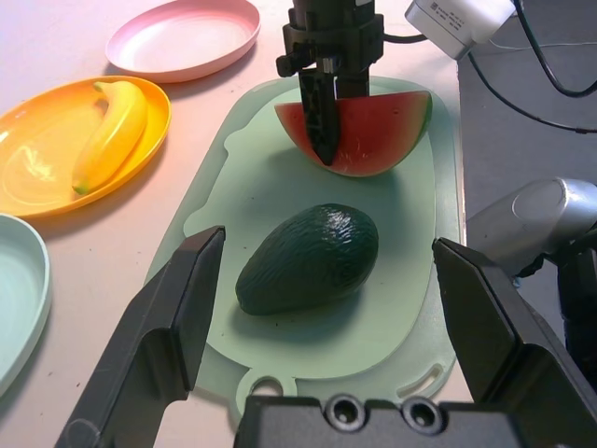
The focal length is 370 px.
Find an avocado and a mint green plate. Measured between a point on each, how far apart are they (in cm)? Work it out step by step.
Avocado: at (315, 259), depth ≈ 19.4 cm
Mint green plate: at (23, 254), depth ≈ 27.3 cm
Gap across the image ≈ 21.5 cm
Depth gap = 27.3 − 19.4 = 7.9 cm
Straight-line distance = √(gap across the image² + depth gap²) = √(21.5² + 7.9²) = 22.9 cm
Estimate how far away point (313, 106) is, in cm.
26.3
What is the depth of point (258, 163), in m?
0.319
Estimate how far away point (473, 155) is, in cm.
152.1
